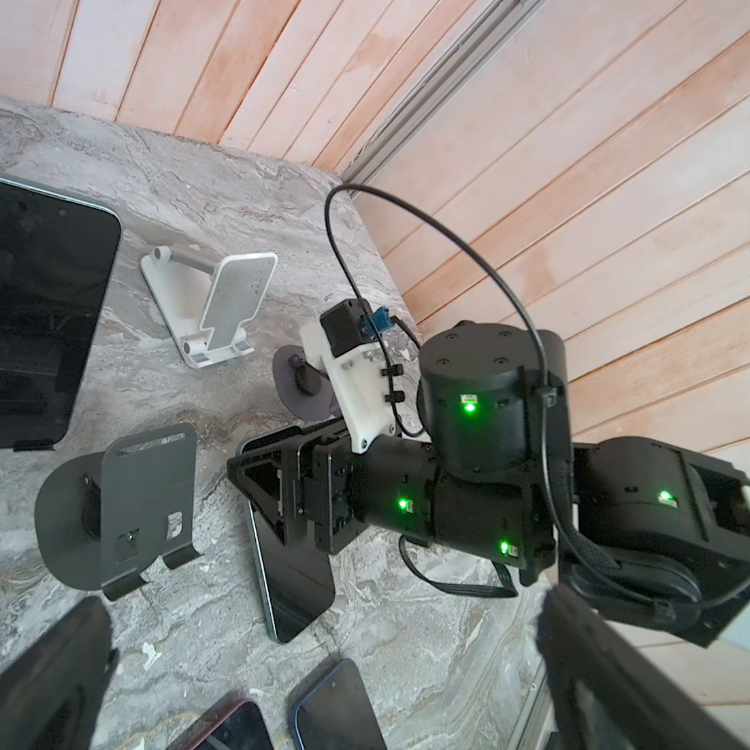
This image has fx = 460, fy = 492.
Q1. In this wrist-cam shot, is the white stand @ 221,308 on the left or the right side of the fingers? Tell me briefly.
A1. The white stand @ 221,308 is positioned to the gripper's left.

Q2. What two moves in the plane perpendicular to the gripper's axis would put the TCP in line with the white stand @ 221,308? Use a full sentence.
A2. Move the gripper 81 mm to the left and 51 mm down.

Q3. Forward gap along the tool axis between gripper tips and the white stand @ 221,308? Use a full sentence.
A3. Moving straight along its axis, the tool tip reaches the level of the white stand @ 221,308 after 298 mm.

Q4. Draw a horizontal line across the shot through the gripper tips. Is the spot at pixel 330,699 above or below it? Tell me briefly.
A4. The spot at pixel 330,699 appears below the gripper tips in the shot.

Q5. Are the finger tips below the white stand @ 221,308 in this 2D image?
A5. Yes.

